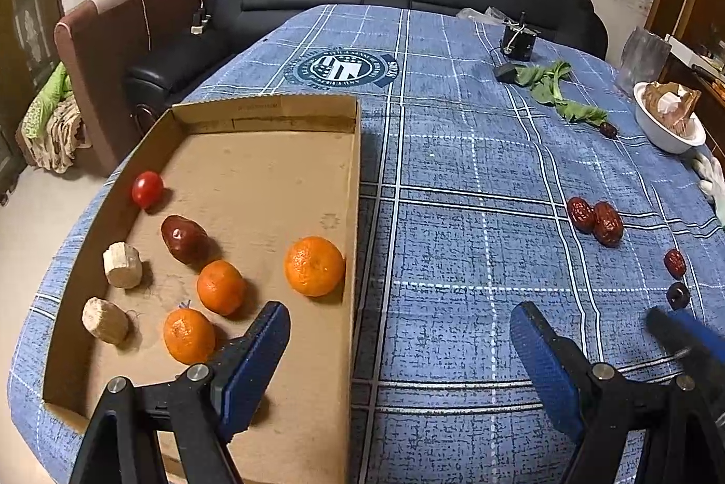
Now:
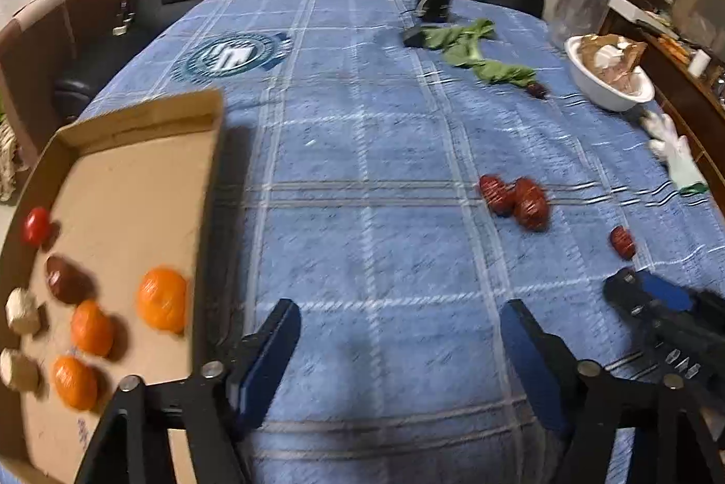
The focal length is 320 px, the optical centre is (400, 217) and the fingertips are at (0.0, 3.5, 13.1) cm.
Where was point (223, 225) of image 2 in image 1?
[361, 212]
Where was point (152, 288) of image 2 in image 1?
[306, 255]
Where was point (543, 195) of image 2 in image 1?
[617, 217]
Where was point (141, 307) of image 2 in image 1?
[289, 271]
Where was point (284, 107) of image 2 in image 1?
[404, 121]
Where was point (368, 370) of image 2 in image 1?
[486, 340]
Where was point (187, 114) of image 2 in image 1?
[319, 113]
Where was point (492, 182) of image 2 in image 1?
[578, 203]
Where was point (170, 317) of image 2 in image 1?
[323, 282]
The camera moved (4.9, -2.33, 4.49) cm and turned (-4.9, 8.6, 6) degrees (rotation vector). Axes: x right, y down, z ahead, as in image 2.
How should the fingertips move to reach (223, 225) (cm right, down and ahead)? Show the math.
In image 1: (361, 212)
Lens distortion: too large to triangulate
Estimated depth: about 18.8 cm
Right of the camera: about -11.7 cm
Down from the camera: about 0.5 cm
From the fingertips = (right, down, depth) - fingertips = (-11.7, 0.5, 18.8) - (0.0, 3.5, 13.1) = (-11.7, -3.0, 5.7) cm
Would the fingertips close on that exact spot? no
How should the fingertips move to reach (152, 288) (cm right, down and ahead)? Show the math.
In image 1: (306, 255)
Lens distortion: too large to triangulate
Estimated depth: about 12.4 cm
Right of the camera: about -12.7 cm
Down from the camera: about 3.7 cm
From the fingertips = (right, down, depth) - fingertips = (-12.7, 3.7, 12.4) - (0.0, 3.5, 13.1) = (-12.7, 0.2, -0.7) cm
Would the fingertips close on that exact spot? no
